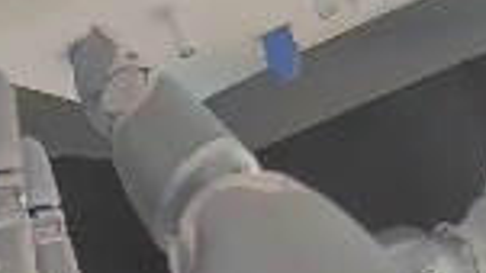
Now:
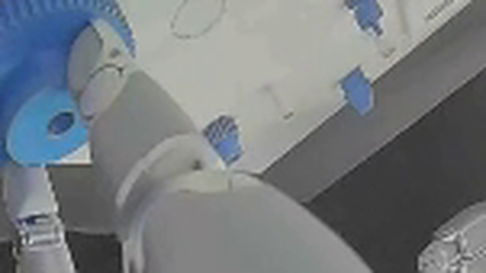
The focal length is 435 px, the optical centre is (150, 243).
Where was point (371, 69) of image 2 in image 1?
[303, 32]
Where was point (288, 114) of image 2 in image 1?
[192, 55]
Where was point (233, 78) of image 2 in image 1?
out of view
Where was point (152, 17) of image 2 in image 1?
out of view
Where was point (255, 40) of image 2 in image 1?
out of view
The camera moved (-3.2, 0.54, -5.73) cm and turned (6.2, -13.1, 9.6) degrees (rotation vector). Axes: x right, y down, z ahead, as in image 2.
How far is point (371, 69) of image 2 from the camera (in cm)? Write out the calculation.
In image 1: (303, 32)
Lens distortion: too large to triangulate
Estimated depth ≈ 30.3 cm
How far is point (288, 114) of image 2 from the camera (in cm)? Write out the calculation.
In image 1: (192, 55)
Lens distortion: too large to triangulate
Estimated depth ≈ 30.4 cm
